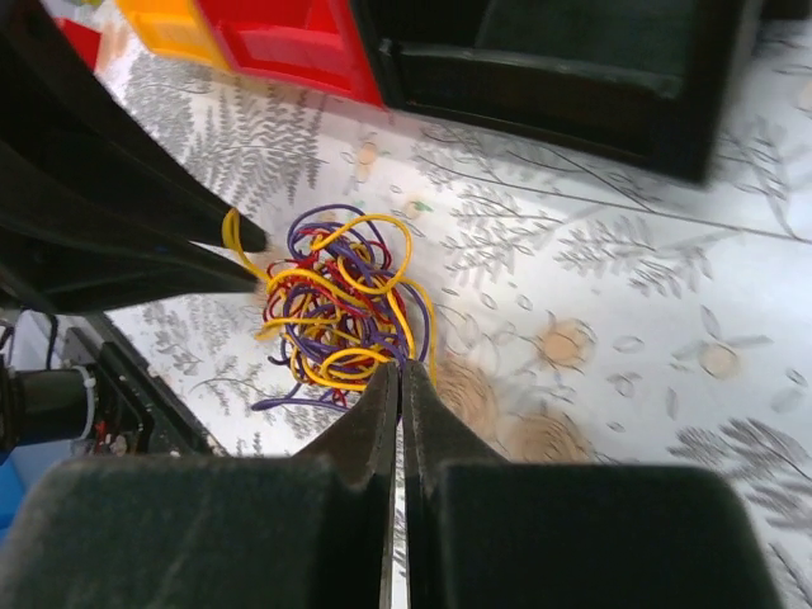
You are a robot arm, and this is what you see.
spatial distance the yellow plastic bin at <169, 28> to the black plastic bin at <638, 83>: 0.28 meters
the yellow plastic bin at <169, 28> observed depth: 0.29 meters
